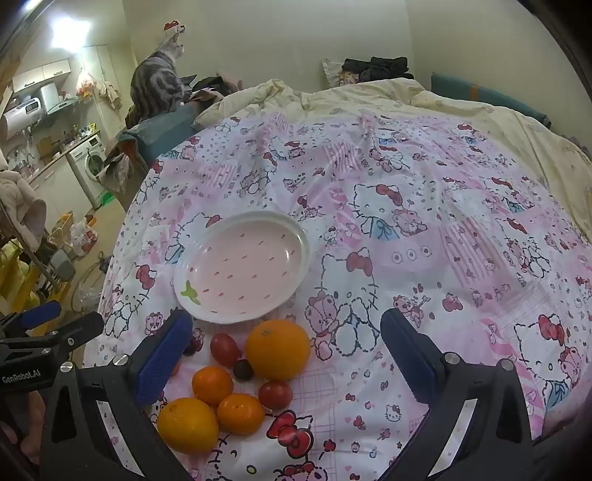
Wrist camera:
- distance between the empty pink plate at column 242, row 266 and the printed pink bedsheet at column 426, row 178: 373 mm
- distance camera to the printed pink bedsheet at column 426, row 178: 369 mm
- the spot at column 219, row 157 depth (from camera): 569 mm
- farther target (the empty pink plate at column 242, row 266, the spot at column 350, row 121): the spot at column 350, row 121
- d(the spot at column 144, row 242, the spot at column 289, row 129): 587 mm
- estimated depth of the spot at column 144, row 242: 360 mm
